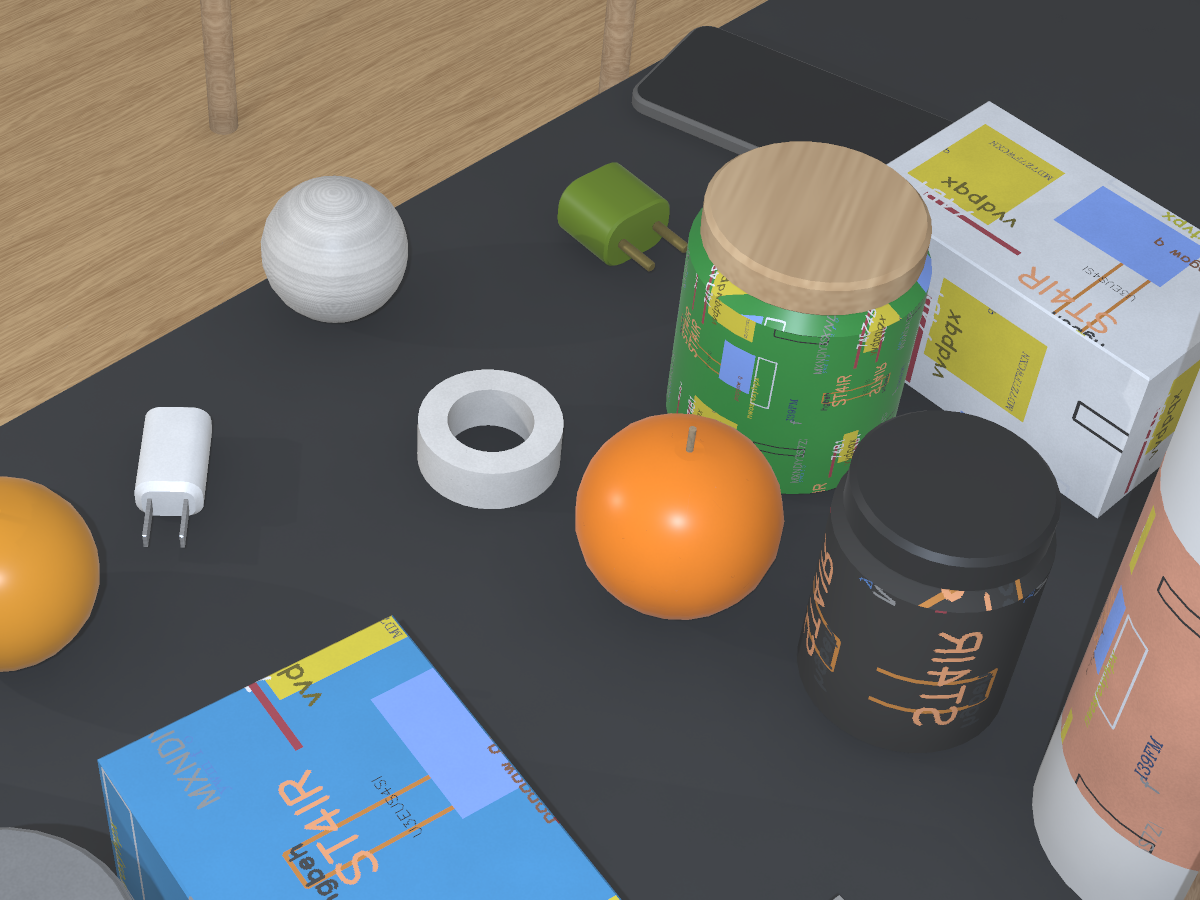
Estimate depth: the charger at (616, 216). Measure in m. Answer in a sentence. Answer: Relative to the camera, the charger at (616, 216) sits at a depth of 0.831 m.
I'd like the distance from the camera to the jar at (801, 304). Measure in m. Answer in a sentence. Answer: The jar at (801, 304) is at a depth of 0.698 m.
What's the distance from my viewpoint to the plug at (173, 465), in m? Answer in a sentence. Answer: The camera depth at the plug at (173, 465) is 0.730 m.
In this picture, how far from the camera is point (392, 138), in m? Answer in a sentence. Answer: The range from the camera to point (392, 138) is 2.033 m.
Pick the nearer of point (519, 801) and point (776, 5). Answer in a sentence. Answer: Comparing point (519, 801) with point (776, 5), the nearer to the camera is point (519, 801).
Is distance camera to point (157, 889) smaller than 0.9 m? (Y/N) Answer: Y
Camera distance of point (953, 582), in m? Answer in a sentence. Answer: The distance from the camera to point (953, 582) is 0.625 m.
